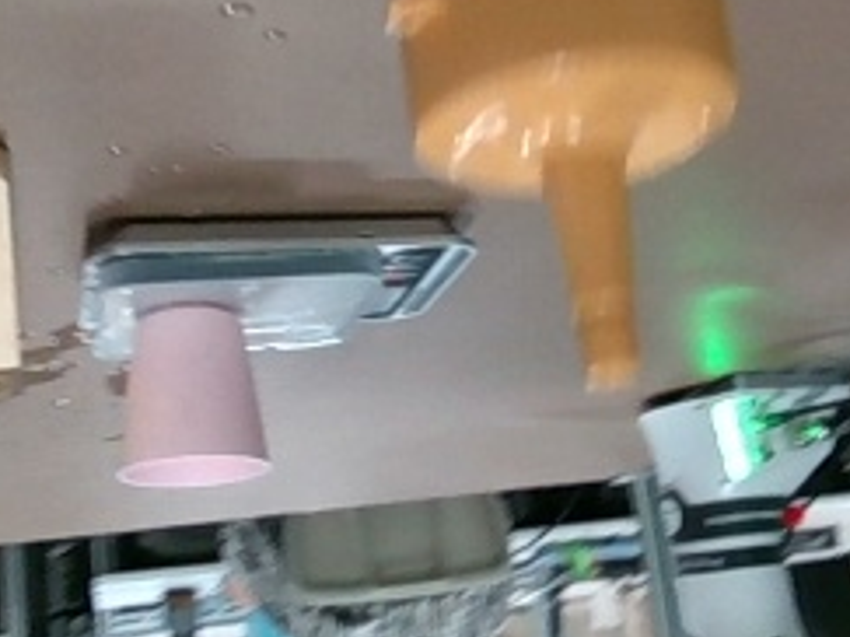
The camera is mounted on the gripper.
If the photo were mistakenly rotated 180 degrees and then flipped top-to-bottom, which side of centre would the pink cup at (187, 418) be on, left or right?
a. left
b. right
b.

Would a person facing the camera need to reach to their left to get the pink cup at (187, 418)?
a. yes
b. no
b.

